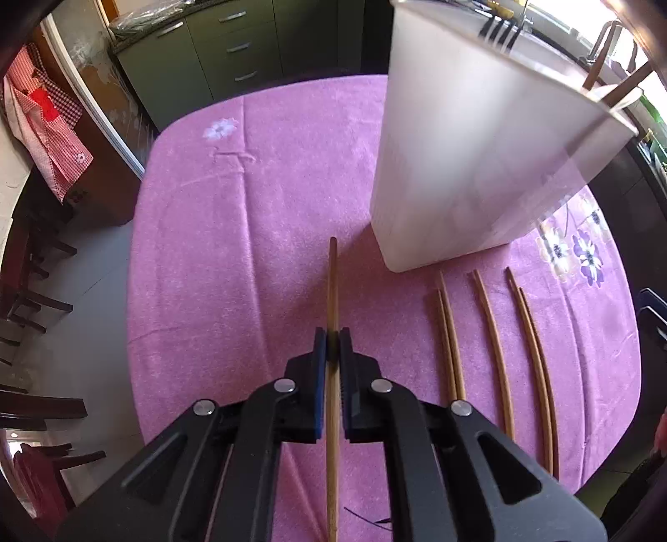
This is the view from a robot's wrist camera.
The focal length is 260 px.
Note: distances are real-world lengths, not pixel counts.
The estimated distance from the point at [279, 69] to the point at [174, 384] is 176.6 centimetres.
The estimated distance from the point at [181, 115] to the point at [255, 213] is 162.1 centimetres.
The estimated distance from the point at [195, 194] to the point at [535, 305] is 32.3 centimetres.
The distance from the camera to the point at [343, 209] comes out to 19.8 centimetres.
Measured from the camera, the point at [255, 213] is 19.9 centimetres away.
